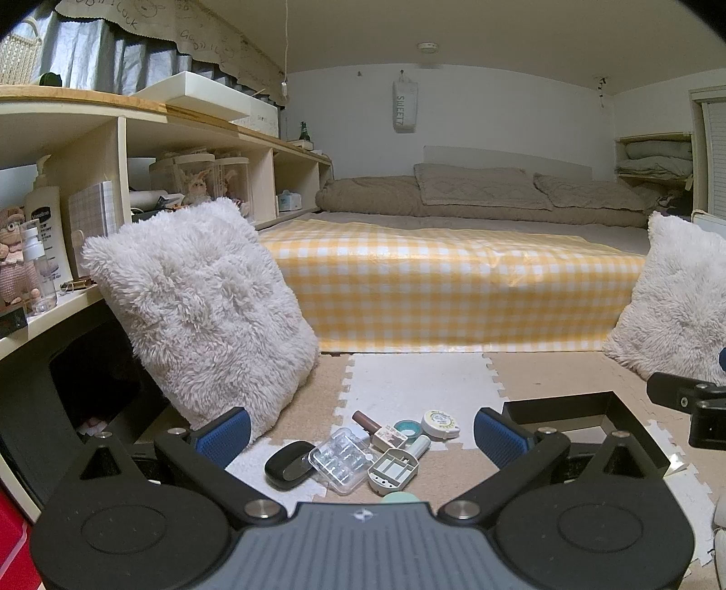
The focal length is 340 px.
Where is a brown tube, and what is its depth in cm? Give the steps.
Position in the image: (366, 421)
Endpoints: (355, 412), (376, 431)
Span in pixels = sqrt((376 - 355)^2 + (431 - 412)^2) = 28 px
Physical span: about 4.2 cm
Depth = focal length * physical span / span in pixels = 340 * 4.2 / 28 = 51.0 cm
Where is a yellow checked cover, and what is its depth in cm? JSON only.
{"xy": [454, 291], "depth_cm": 64.2}
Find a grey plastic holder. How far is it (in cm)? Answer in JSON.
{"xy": [393, 471], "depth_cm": 40.5}
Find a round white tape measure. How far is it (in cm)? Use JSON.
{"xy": [439, 423], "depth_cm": 47.6}
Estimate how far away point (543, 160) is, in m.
1.769
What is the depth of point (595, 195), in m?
1.553
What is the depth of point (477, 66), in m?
1.556
